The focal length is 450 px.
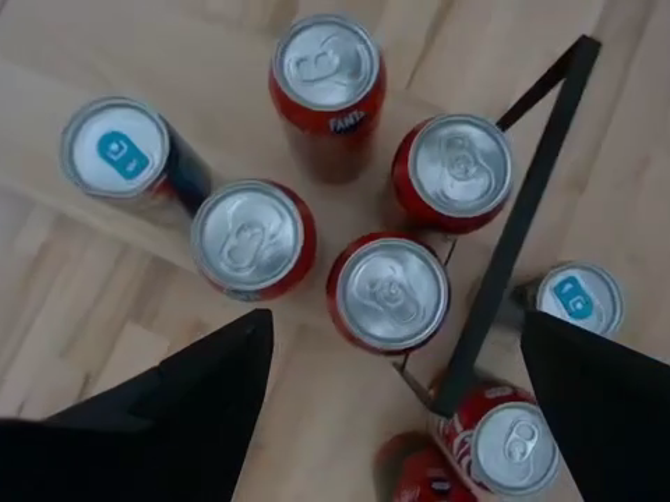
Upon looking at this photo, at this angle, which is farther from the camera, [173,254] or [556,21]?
[556,21]

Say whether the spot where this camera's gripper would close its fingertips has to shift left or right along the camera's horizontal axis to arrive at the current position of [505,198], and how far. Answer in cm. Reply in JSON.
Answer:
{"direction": "right", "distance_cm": 7.2}

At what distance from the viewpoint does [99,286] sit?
39.3 cm

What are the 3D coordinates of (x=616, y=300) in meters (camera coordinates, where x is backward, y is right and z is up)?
(-0.253, 0.164, -0.029)

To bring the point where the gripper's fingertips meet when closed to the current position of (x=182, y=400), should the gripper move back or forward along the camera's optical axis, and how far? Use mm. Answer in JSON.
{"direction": "back", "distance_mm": 44}

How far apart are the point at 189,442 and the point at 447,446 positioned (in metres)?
0.27

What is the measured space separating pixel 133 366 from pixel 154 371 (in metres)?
0.35

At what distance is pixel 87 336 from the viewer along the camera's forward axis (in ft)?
1.27

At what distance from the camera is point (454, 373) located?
0.20 meters

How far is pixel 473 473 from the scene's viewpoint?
25.9cm

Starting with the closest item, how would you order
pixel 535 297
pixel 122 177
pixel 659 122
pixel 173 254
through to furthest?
1. pixel 122 177
2. pixel 535 297
3. pixel 173 254
4. pixel 659 122

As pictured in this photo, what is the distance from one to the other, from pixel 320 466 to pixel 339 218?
206 mm

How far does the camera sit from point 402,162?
0.770 ft

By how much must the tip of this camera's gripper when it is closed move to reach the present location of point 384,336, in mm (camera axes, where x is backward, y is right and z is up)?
(-110, 8, -22)

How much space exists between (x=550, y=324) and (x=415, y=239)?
0.444 ft

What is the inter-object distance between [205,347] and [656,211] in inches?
17.29

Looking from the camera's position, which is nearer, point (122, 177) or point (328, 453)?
point (122, 177)

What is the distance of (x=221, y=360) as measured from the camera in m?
0.08

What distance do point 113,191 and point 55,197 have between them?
0.18 meters

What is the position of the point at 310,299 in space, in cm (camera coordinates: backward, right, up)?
(-34.3, -1.8, -3.6)

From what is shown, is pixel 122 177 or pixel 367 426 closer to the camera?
pixel 122 177

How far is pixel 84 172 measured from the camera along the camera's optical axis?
0.22 meters

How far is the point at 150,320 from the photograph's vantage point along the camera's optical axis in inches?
15.31

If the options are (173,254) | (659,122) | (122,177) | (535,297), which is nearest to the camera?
(122,177)

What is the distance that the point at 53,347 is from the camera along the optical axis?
1.274 feet

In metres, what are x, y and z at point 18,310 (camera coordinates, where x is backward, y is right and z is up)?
(-0.392, -0.266, -0.050)

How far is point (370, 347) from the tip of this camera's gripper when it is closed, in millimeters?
118
